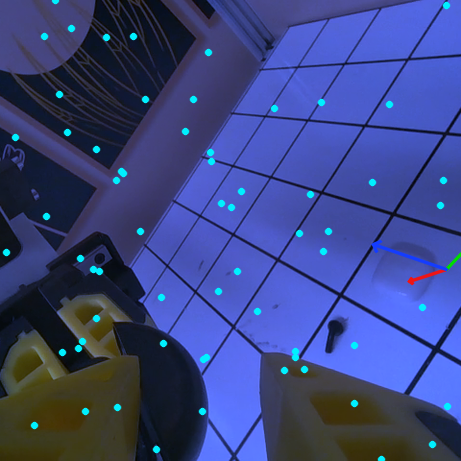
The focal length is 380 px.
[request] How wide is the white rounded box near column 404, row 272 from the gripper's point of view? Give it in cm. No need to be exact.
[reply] About 5 cm.
